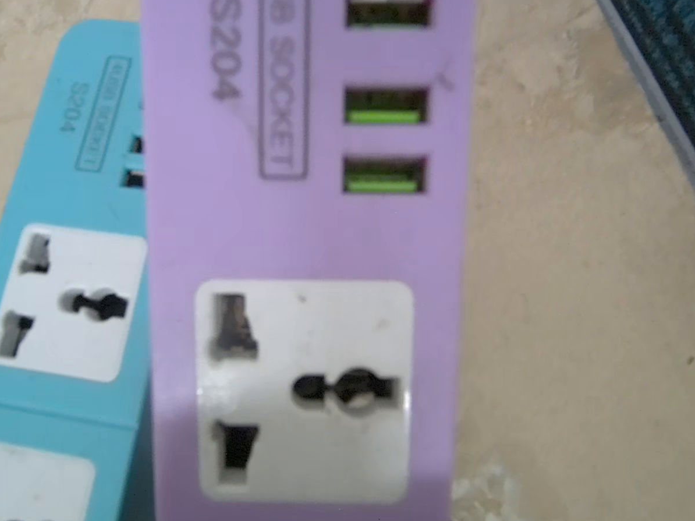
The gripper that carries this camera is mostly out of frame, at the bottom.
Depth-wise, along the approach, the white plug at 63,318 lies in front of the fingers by 2.2 centimetres.
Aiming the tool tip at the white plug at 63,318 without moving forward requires 5.9 centimetres to the left and 3.9 centimetres up.
